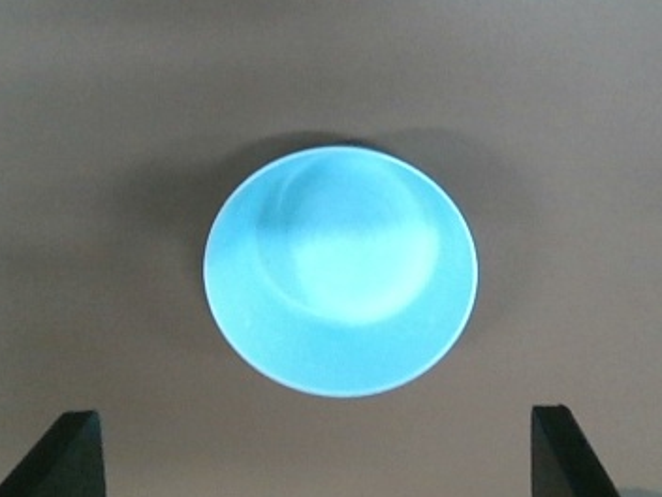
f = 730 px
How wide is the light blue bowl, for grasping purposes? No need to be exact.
Approx. 0.12 metres
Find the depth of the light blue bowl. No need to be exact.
Approx. 0.36 metres
